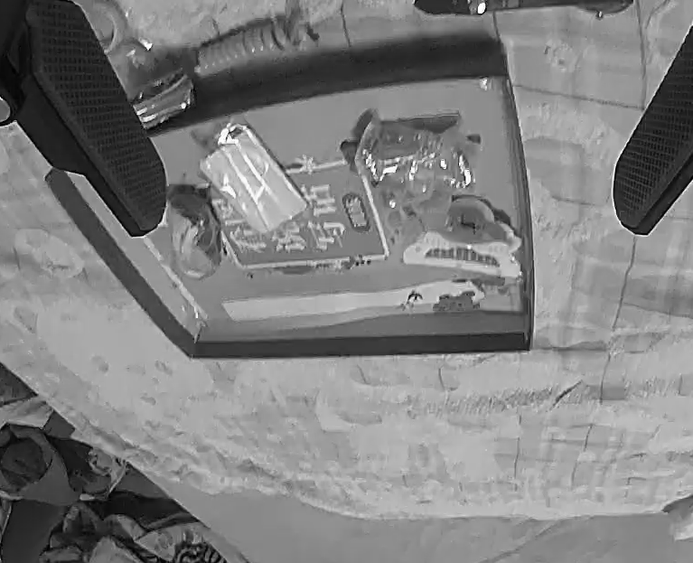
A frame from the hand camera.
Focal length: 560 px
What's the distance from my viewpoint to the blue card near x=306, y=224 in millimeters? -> 387 mm
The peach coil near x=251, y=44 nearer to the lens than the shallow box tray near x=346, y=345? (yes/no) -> yes
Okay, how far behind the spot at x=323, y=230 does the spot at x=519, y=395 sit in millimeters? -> 114 mm
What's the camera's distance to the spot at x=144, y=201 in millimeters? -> 109 mm
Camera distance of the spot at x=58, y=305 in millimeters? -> 534 mm
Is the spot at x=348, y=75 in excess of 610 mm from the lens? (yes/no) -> no
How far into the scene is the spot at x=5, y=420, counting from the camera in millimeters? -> 1357 mm
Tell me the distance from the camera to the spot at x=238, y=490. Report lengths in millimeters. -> 875 mm
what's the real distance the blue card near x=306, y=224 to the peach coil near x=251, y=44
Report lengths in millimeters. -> 138 mm
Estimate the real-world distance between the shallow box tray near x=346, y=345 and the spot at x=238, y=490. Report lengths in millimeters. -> 547 mm
